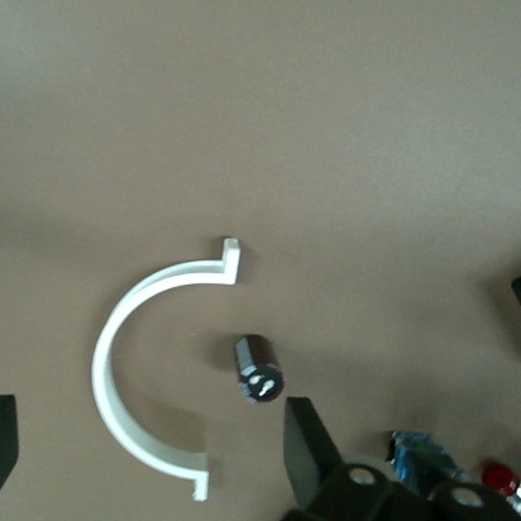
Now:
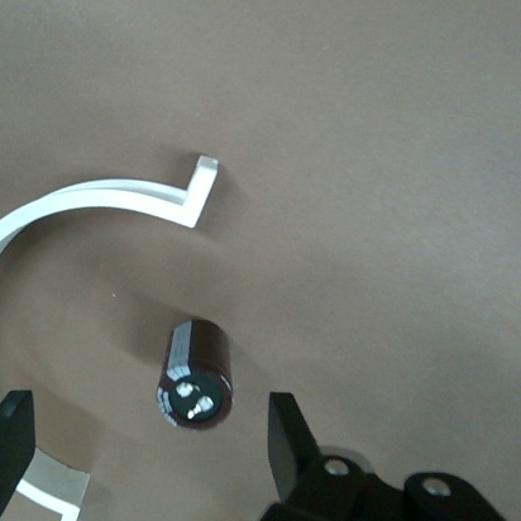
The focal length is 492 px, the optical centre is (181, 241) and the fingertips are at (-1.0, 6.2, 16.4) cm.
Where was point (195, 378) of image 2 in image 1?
[259, 370]
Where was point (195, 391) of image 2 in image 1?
[261, 378]
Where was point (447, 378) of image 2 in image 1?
[415, 331]
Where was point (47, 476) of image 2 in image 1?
[180, 459]
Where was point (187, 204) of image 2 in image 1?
[226, 271]
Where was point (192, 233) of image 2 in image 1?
[233, 285]
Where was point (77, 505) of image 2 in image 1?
[206, 471]
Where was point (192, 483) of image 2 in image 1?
[273, 440]
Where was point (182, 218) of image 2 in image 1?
[225, 280]
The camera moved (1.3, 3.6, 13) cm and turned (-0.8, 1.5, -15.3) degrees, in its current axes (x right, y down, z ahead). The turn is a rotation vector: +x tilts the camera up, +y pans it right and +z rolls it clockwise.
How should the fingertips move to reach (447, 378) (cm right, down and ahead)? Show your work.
Same point in image 1: (415, 331)
Lens distortion: small
Without the rotation = (415, 331) rotated by (0.8, -1.5, 15.3) degrees = (368, 379)
Disparity in x = 368 − 447 = -79 px
Pixels from centre = 368 − 181 = 187 px
Depth = (focal length × move right − pixels from centre × move ahead) / disparity = (492 × 1.3 − 187 × 13) / (-79) = (639.6 − 2431) / (-79) = -1791.4 / (-79) = 22.7 cm
Right of the camera = (x − centre x) × depth / focal length = (447 − 181) × 22.7 / 492 = 12.3 cm
Down from the camera = (y − centre y) × depth / focal length = (378 − 241) × 22.7 / 492 = 6.3 cm
From the fingertips = (right, down, depth) − fingertips = (12.3, 6.3, 22.7) − (-1.0, 6.2, 16.4) = (13.3, 0.1, 6.3) cm
Is that point where the fingertips would close? no
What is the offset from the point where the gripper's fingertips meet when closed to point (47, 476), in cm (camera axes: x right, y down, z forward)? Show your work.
Same point in image 1: (180, 459)
Lens distortion: small
Without the rotation = (180, 459) rotated by (0.8, -1.5, 15.3) degrees = (111, 442)
Disparity in x = 111 − 47 = 64 px
Pixels from centre = 111 − 181 = -70 px
Depth = (focal length × move right − pixels from centre × move ahead) / disparity = (492 × 1.3 − (-70) × 13) / 64 = (639.6 − (-910)) / 64 = 1549.6 / 64 = 24.2 cm
Right of the camera = (x − centre x) × depth / focal length = (47 − 181) × 24.2 / 492 = -6.6 cm
Down from the camera = (y − centre y) × depth / focal length = (476 − 241) × 24.2 / 492 = 11.6 cm
From the fingertips = (right, down, depth) − fingertips = (-6.6, 11.6, 24.2) − (-1.0, 6.2, 16.4) = (-5.6, 5.4, 7.8) cm
Is that point where the fingertips would close? no
